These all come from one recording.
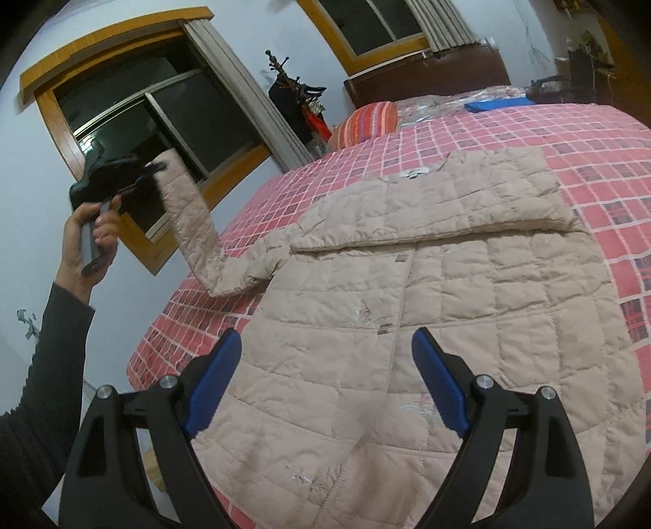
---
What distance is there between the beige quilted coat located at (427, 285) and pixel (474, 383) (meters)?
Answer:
0.190 m
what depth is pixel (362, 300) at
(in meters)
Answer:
0.282 m
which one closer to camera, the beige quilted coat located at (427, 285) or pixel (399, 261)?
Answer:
the beige quilted coat located at (427, 285)
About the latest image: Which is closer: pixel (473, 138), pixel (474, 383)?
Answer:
pixel (474, 383)
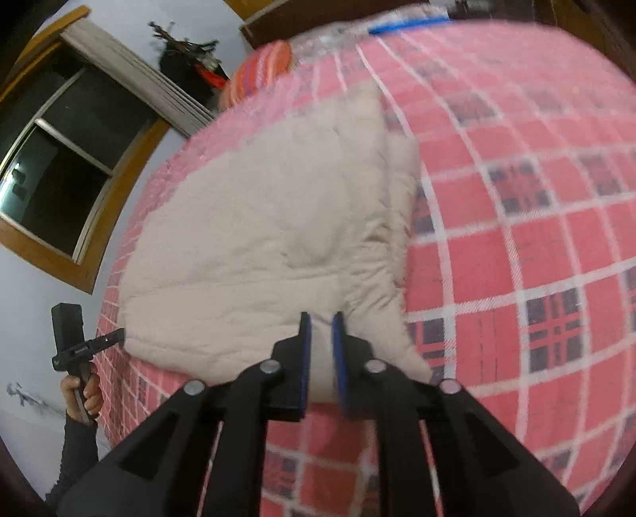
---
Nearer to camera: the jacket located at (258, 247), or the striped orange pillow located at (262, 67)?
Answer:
the jacket
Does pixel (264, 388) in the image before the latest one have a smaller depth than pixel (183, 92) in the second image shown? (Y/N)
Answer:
Y
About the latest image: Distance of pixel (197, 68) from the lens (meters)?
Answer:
1.441 m
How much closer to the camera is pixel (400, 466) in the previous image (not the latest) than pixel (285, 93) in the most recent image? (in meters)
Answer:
0.225 m
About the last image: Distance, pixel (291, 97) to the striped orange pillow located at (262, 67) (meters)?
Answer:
1.001 m
